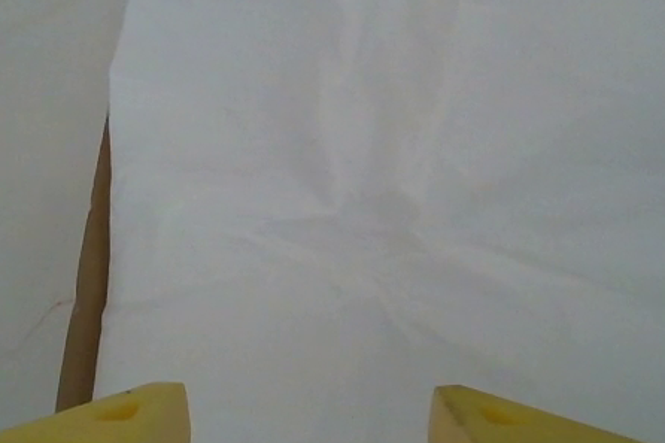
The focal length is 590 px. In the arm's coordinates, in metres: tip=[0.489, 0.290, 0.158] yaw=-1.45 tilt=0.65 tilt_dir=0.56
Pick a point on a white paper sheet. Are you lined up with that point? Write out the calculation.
White paper sheet: at (404, 172)
Where the gripper would land, going straight down: (401, 344)
Gap right in the image ~ 0.002 m
Gap up in the image ~ 0.055 m
Image right, in the arm's axes = (cos(yaw), sin(yaw)) = (cos(-1.45), sin(-1.45)) = (0.121, -0.993)
Image up, in the arm's axes = (-sin(yaw), cos(yaw)) = (0.993, 0.121)
Move = gap right * image right + gap up * image up = 0.002 * (0.121, -0.993) + 0.055 * (0.993, 0.121) = (0.055, 0.005) m
New position = tip + move = (0.489, 0.290) + (0.055, 0.005) = (0.544, 0.295) m
Distance to move = sqrt(0.055**2 + 0.005**2) = 0.055 m
Lined up (within 0.02 m)? 0.055 >= 0.02, so no
